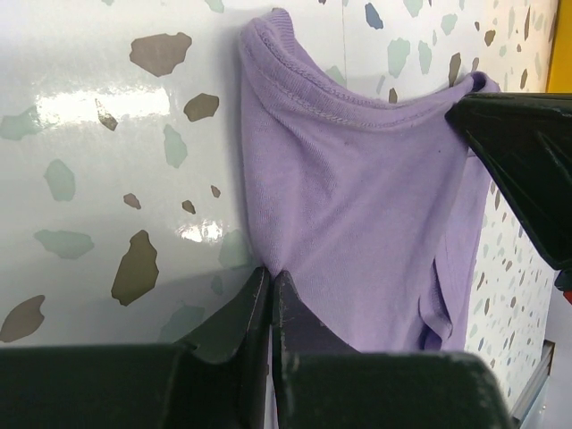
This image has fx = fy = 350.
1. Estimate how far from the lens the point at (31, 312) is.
About 9.8 cm.
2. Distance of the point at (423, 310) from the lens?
Roughly 23.9 cm.
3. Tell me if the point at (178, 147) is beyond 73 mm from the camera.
Yes
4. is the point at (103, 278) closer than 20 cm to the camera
Yes
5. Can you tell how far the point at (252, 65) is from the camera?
Depth: 12.2 cm.
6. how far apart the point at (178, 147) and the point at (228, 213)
It comes to 3.1 cm.
